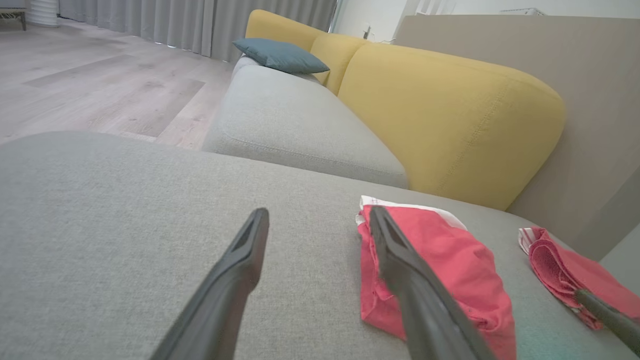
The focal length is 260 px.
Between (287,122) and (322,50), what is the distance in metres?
1.73

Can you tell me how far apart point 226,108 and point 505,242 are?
2.368 feet

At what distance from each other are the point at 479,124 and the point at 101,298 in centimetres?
75.3

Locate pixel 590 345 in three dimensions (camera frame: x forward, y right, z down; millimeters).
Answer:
(280, 328, 200)

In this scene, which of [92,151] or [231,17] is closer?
[92,151]

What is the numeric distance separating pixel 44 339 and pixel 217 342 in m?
0.18

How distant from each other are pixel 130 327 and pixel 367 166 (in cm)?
59.6

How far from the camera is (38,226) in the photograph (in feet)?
0.66

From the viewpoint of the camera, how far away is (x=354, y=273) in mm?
259

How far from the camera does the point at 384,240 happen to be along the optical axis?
3.37 inches

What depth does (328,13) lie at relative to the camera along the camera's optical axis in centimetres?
331.8

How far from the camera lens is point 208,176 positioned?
1.122ft

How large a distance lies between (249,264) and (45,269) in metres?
0.21

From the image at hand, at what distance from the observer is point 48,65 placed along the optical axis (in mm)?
1464

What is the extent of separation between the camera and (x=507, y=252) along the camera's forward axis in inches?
15.71

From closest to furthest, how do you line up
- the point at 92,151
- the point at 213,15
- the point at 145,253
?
1. the point at 145,253
2. the point at 92,151
3. the point at 213,15

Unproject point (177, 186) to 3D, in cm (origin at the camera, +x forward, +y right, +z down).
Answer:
(30.2, -17.0, 0.7)

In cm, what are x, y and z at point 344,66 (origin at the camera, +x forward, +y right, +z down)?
(163.3, 15.0, -70.6)

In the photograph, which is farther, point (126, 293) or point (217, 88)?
point (217, 88)

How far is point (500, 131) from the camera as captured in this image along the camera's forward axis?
2.064 feet

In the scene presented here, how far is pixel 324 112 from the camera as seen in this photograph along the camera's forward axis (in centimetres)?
92.8

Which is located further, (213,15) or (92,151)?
(213,15)

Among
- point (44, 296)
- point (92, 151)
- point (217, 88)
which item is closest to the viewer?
point (44, 296)
